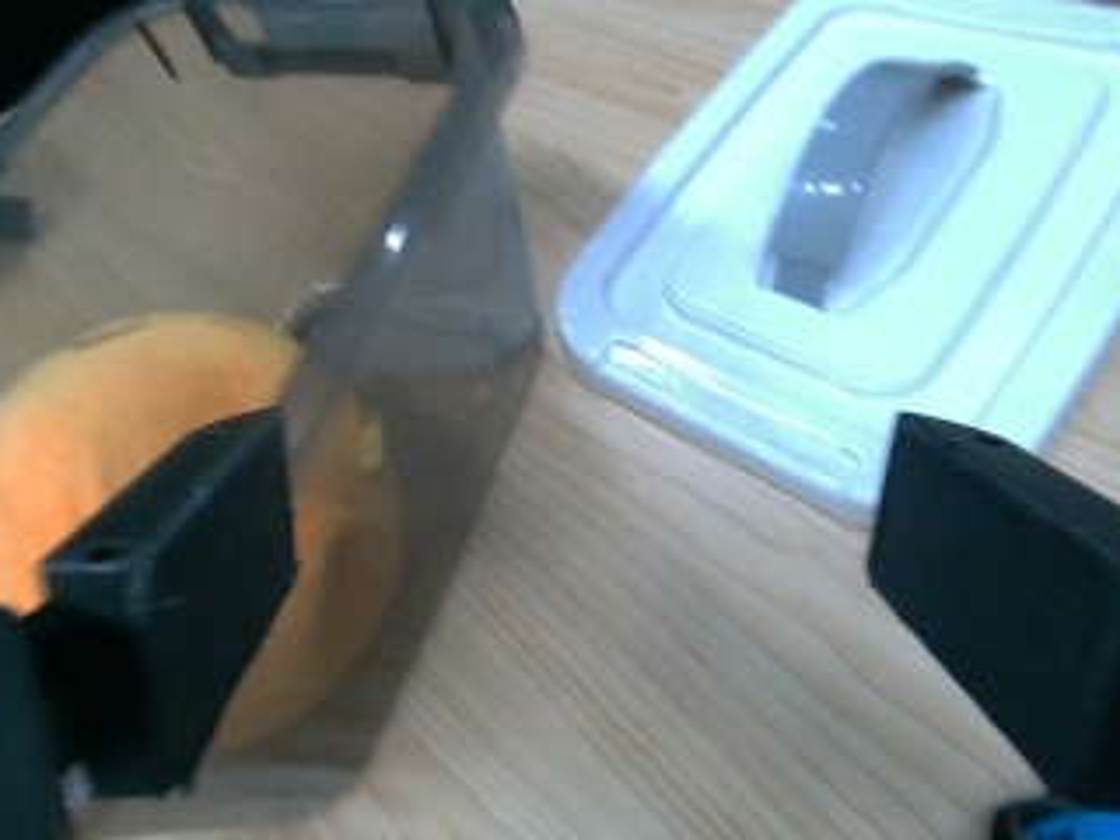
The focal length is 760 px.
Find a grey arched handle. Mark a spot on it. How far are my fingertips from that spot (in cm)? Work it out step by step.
Where the fingertips would meet: pixel (566, 463), depth ≈ 11.2 cm
Grey arched handle: pixel (880, 99), depth ≈ 25.2 cm
Ahead = object depth - fingertip depth = 25.2 - 11.2 = 14.0 cm
Right of the fingertips ≈ 11.6 cm
Down from the fingertips ≈ -11.3 cm
Distance = sqrt(ahead^2 + right^2 + down^2) = sqrt(14.0^2 + 11.6^2 + (-11.3)^2) = 21.4 cm
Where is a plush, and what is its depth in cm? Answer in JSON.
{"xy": [169, 372], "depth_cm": 20.6}
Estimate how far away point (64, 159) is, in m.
0.25
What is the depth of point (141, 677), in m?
0.07
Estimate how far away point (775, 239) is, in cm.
26.5
